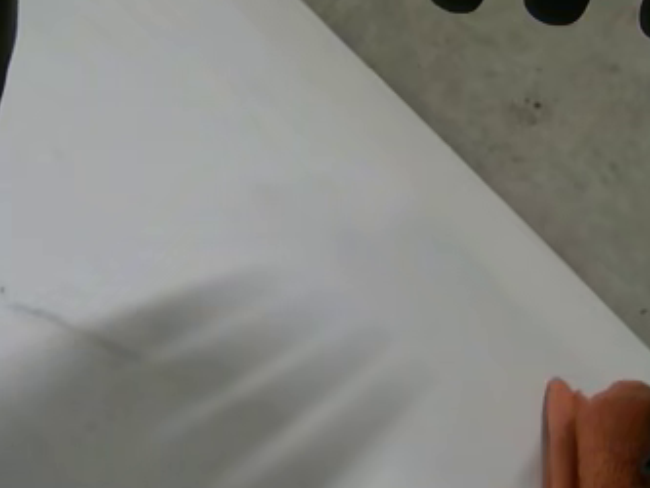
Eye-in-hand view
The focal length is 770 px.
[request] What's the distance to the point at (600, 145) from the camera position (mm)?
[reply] 642mm.
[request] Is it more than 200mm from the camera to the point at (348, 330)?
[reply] Yes.
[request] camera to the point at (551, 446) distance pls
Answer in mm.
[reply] 364mm.
